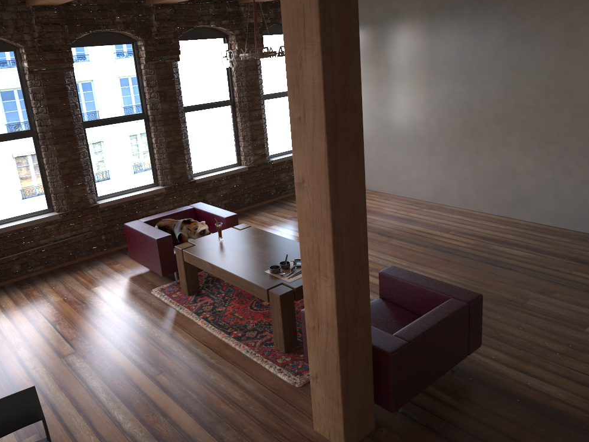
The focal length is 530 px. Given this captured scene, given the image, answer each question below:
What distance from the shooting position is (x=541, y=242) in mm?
6333

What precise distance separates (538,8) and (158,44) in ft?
15.7

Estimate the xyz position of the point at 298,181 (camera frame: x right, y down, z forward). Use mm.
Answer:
(21, -228, 3024)

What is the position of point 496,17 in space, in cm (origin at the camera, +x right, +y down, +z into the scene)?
(256, -257, 658)

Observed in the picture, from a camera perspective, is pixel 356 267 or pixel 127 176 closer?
pixel 356 267

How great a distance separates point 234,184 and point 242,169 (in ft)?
0.90

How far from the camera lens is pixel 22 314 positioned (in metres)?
5.57

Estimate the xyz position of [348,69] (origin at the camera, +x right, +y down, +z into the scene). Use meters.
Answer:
(0.28, -0.80, 2.76)

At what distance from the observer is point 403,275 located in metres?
4.37

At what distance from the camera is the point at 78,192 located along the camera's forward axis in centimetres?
670

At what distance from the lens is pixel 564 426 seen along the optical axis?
3.46 meters

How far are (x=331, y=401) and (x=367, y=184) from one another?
605 centimetres

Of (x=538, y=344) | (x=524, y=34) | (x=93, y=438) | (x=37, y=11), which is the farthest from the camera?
(x=524, y=34)

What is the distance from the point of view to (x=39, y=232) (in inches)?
256

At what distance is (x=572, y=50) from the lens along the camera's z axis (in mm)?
6031

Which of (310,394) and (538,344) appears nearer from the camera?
(310,394)

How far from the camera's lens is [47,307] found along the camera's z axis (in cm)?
567

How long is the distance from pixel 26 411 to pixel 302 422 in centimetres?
180

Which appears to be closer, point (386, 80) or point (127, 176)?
point (127, 176)

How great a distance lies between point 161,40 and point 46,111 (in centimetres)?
175

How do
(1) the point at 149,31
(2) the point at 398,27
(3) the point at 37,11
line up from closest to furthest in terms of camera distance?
(3) the point at 37,11
(1) the point at 149,31
(2) the point at 398,27

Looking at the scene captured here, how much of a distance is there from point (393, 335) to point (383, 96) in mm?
5525

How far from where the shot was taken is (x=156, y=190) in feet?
24.3
